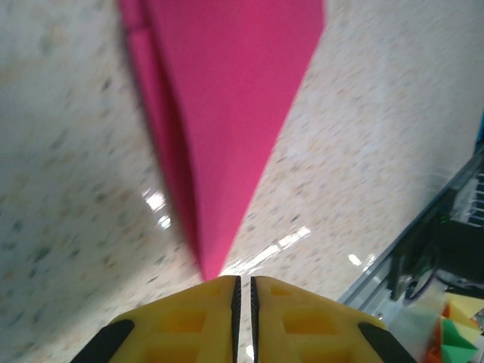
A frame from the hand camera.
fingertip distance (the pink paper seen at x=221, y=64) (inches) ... 2.9
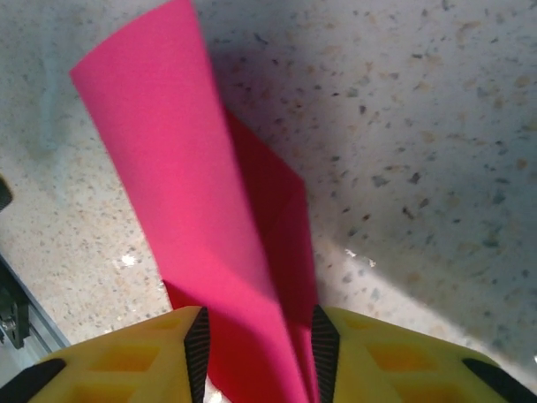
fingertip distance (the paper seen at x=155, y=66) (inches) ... 3.0
